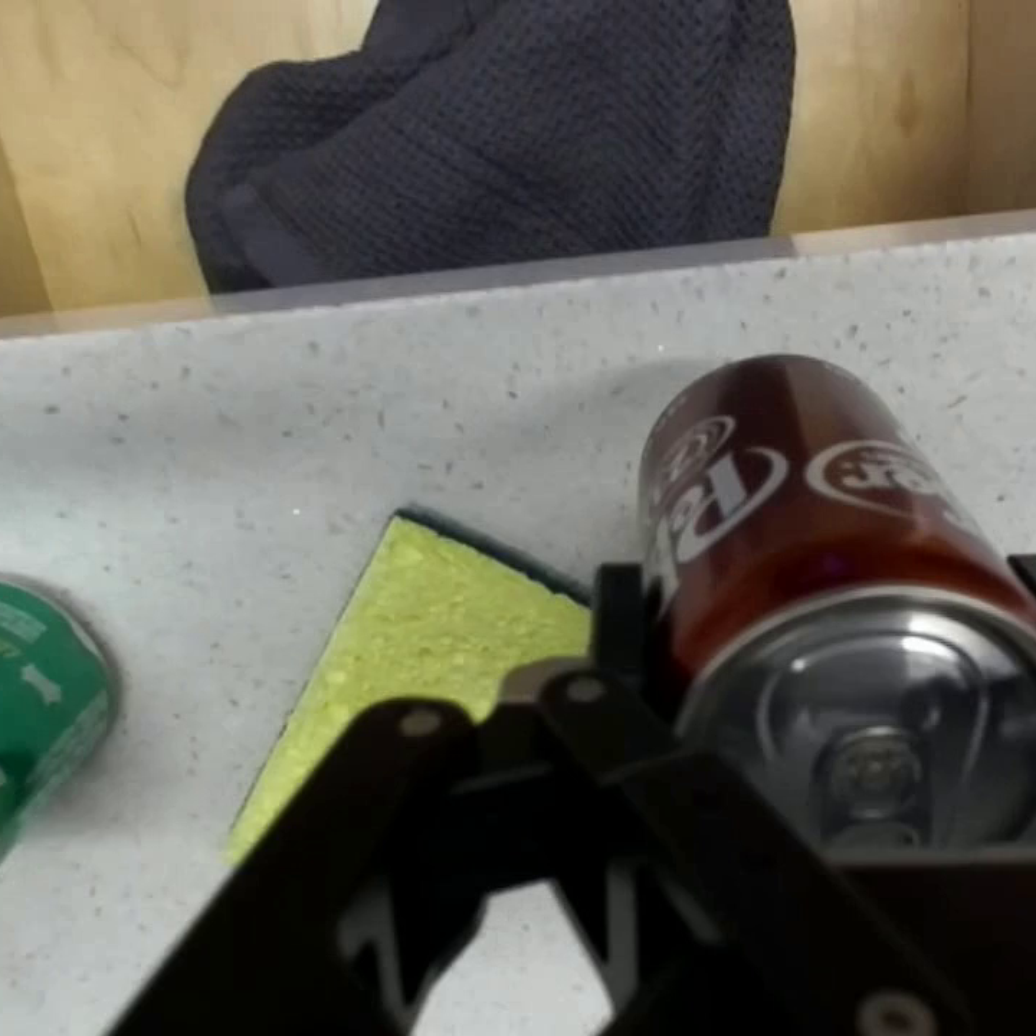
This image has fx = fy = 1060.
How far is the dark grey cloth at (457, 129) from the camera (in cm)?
35.9
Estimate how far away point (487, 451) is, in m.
0.258
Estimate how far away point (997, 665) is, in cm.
13.0
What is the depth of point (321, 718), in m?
0.266
